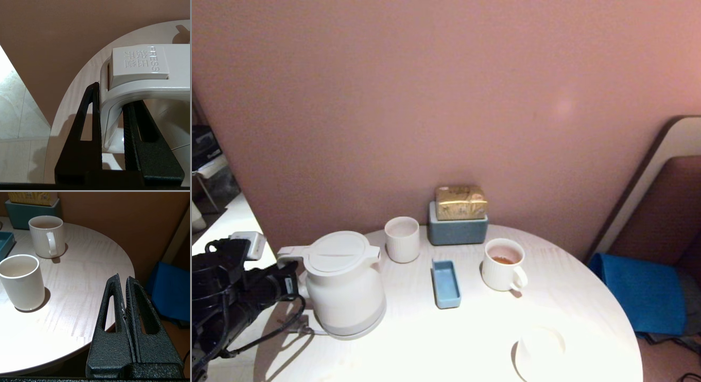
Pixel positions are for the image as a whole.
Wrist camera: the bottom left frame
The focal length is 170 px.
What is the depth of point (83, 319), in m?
0.37
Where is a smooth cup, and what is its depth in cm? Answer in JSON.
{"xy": [20, 282], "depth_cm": 30.2}
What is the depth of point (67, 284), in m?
0.44
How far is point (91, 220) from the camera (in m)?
0.73
